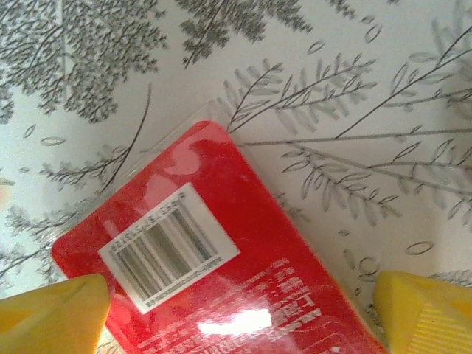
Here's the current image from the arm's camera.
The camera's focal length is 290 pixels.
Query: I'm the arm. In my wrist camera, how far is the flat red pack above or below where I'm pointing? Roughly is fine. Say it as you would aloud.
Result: Up by sixteen millimetres
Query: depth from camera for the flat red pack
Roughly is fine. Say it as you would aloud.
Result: Eighty-eight millimetres
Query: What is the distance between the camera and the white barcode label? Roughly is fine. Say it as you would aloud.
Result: Ninety-two millimetres
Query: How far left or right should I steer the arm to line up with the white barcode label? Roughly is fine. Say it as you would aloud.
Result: Left by twenty-three millimetres
